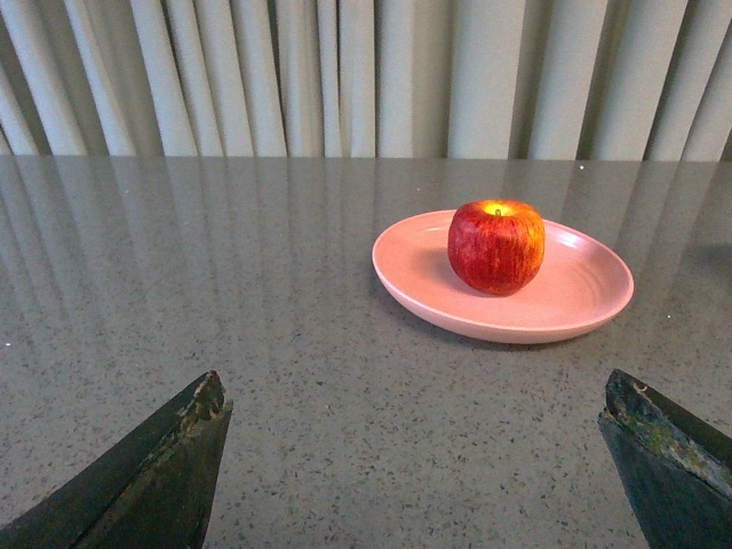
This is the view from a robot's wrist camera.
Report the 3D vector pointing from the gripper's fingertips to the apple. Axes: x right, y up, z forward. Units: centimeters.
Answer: (8.1, 5.1, 21.1)
